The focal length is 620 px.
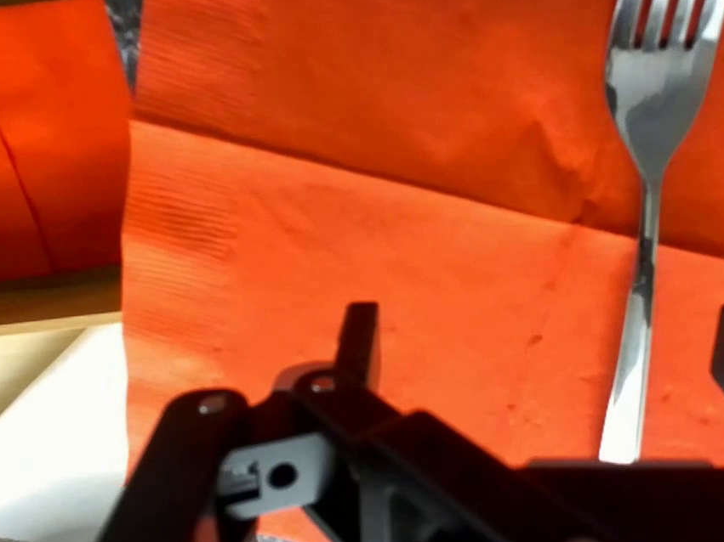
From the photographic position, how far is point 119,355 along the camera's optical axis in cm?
35.9

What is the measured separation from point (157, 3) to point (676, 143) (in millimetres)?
131

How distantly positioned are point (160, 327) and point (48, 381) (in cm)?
22.1

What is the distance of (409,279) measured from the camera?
0.172m

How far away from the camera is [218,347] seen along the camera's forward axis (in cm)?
18.7

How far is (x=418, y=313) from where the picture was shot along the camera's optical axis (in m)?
0.175

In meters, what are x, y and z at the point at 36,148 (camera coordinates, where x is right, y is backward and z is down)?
(-0.157, -0.323, -0.060)

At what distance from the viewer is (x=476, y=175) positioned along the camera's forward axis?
159mm

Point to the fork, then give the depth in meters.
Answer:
(653,107), 0.144 meters

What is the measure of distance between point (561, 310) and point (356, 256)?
0.193 ft

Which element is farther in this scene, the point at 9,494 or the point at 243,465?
the point at 9,494

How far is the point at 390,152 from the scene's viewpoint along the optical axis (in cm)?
16.0

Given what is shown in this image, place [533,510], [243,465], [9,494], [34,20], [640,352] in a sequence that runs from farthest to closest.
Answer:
[9,494]
[34,20]
[640,352]
[243,465]
[533,510]

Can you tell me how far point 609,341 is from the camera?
170 millimetres

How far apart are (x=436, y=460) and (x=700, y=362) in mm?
118

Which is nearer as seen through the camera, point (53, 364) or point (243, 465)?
point (243, 465)

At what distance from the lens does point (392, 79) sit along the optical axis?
15.4 centimetres

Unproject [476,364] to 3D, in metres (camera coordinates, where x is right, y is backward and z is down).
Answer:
(0.033, -0.178, 0.027)
